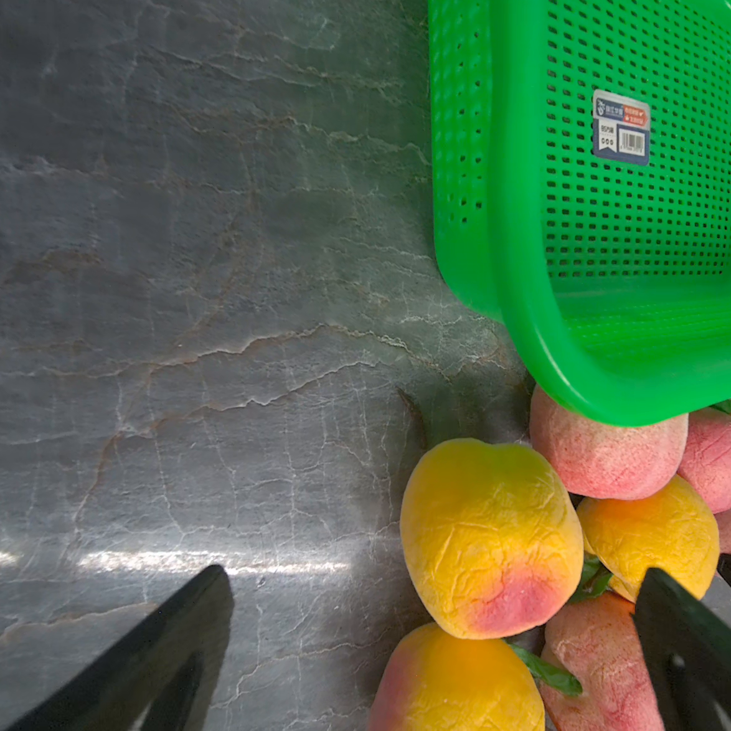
Say how far the tool tip is from the blushed yellow peach located at (493,534). In inches, please. A rough figure will do. Digits only.
3
